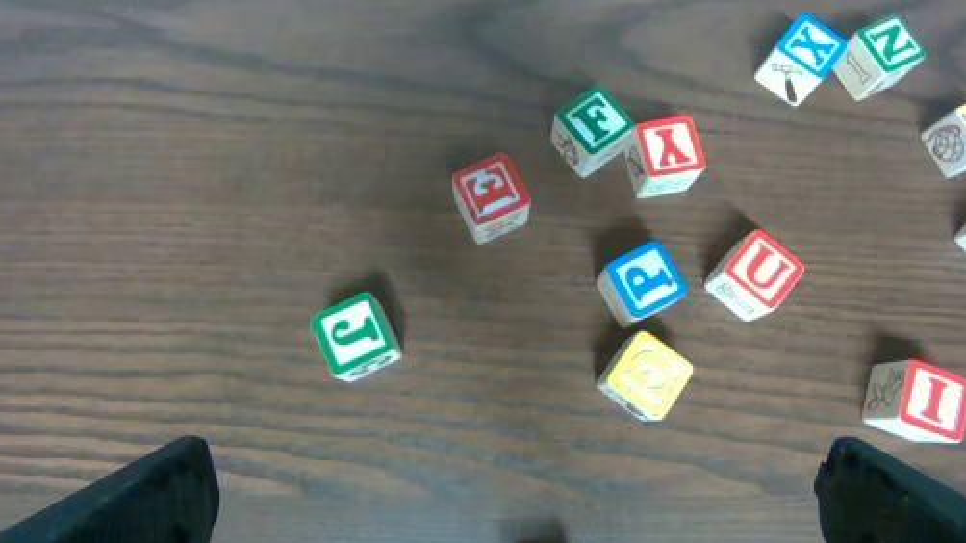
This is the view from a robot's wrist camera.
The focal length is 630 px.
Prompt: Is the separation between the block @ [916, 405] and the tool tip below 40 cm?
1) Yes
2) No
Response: 1

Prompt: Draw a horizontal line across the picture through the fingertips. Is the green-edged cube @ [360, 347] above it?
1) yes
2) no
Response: 1

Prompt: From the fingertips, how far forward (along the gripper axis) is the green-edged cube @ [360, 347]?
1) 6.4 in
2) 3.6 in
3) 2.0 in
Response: 1

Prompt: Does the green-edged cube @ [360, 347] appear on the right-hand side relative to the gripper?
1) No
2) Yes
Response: 1

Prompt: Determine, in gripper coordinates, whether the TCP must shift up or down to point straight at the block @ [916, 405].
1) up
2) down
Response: 2

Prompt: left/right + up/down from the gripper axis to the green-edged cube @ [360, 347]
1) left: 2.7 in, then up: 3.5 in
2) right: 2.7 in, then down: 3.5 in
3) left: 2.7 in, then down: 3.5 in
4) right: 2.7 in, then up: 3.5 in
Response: 3

